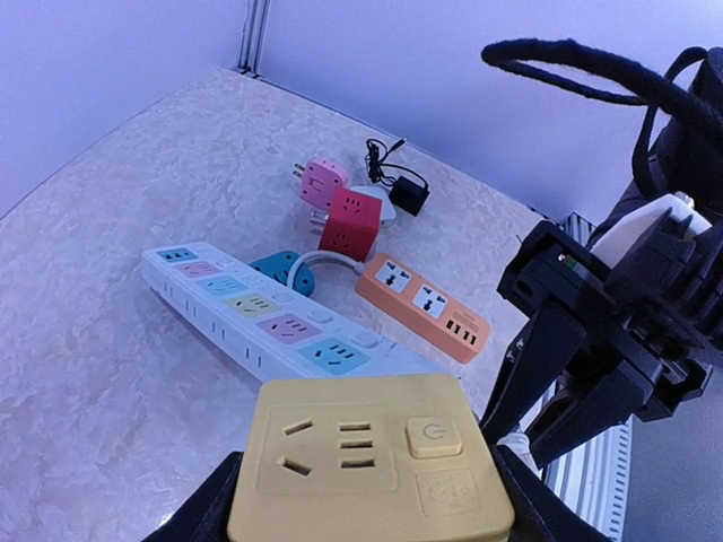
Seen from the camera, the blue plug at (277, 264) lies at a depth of 43.1 cm.
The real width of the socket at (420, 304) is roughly 5.6 cm.
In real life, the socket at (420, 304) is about 15.7 cm long.
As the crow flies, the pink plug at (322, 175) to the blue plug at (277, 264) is 13.1 cm.
